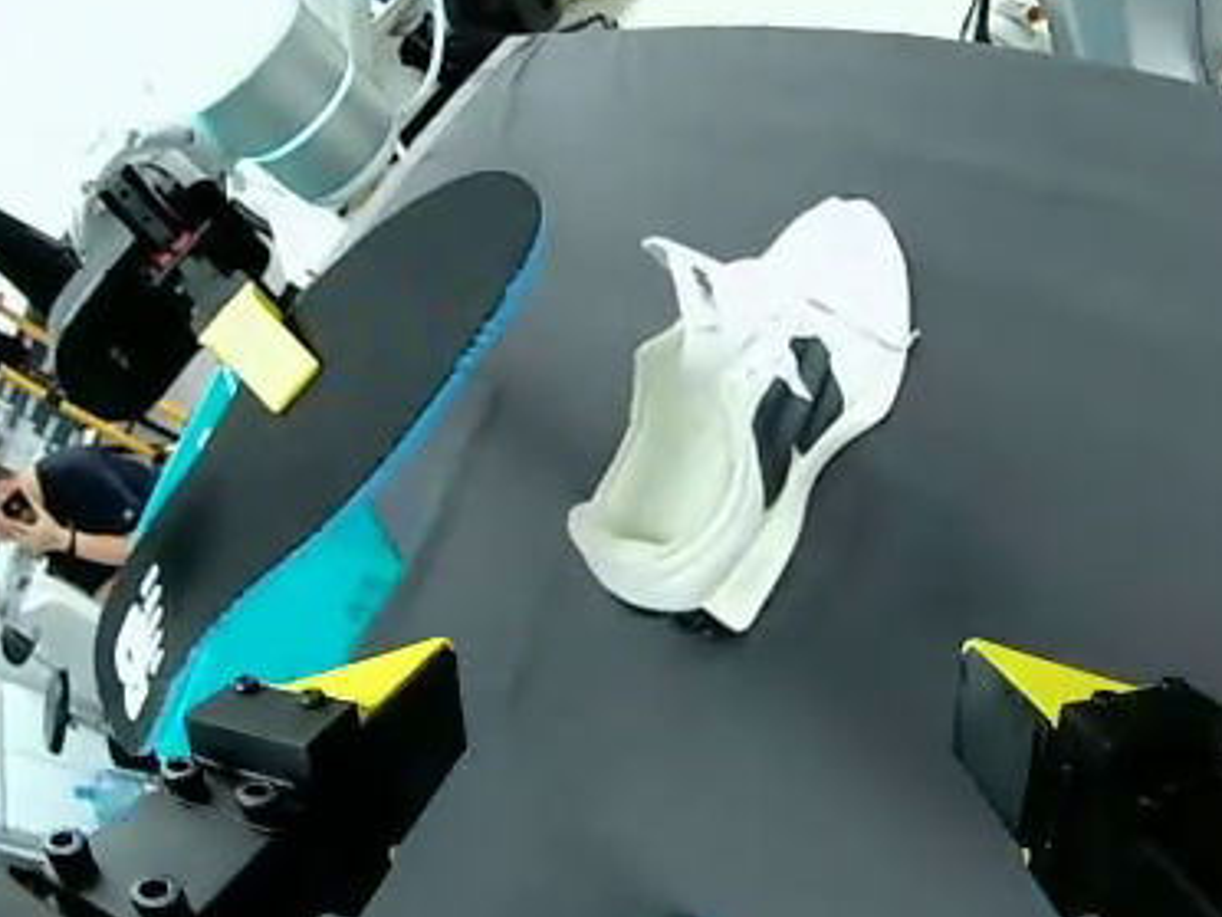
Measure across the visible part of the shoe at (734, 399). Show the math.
Actual span: about 13.5 cm
Edges: (636, 372), (858, 434)
Apparent span = sqrt((858 - 636)^2 + (434 - 372)^2) = 230 px
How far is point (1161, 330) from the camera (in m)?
0.345
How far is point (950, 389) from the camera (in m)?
0.400
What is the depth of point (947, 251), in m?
0.445
